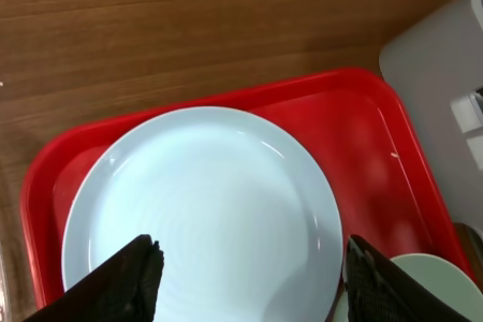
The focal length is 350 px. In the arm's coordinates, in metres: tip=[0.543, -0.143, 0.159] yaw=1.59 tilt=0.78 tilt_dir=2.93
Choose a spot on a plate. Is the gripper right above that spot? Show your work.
Plate: at (207, 181)
Where the gripper would land: (200, 243)
Error right in the picture ≈ 0.003 m
Error up in the picture ≈ 0.044 m
Picture right, in the arm's axes = (cos(yaw), sin(yaw)) = (cos(1.59), sin(1.59)) = (-0.019, 1.000)
Picture up, in the arm's axes = (-sin(yaw), cos(yaw)) = (-1.000, -0.019)
Move = error right · picture right + error up · picture up = 0.003 · (-0.019, 1.000) + 0.044 · (-1.000, -0.019) = (-0.044, 0.002) m
Target = tip + move = (0.543, -0.143) + (-0.044, 0.002) = (0.499, -0.141) m
Distance to move = √((-0.044)² + 0.002²) = 0.044 m
Lined up (within 0.02 m)? 0.044 ≥ 0.02, so no
